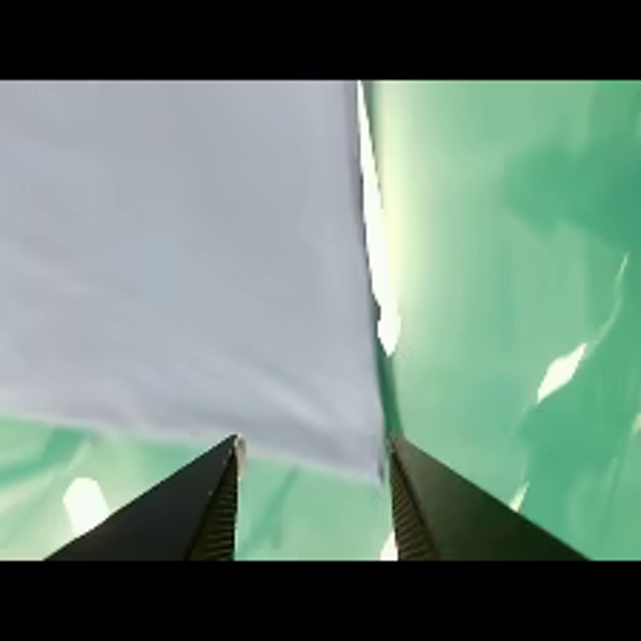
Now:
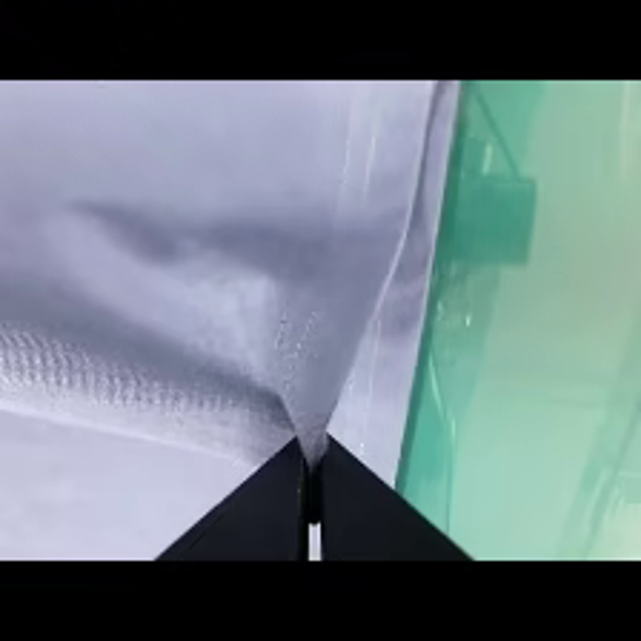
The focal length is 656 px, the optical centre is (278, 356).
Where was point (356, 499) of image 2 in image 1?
on the gripper
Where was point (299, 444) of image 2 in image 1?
on the gripper
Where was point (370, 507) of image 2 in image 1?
on the gripper
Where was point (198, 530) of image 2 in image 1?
on the gripper
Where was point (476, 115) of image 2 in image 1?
out of view
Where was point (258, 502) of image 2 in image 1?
on the gripper
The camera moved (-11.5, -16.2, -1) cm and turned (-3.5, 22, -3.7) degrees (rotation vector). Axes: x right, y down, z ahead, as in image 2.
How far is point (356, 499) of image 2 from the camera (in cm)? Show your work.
In image 1: it moves with the camera, so can't triangulate
Depth ≈ 12.6 cm
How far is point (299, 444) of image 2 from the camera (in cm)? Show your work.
In image 1: it moves with the camera, so can't triangulate
Depth ≈ 15.9 cm
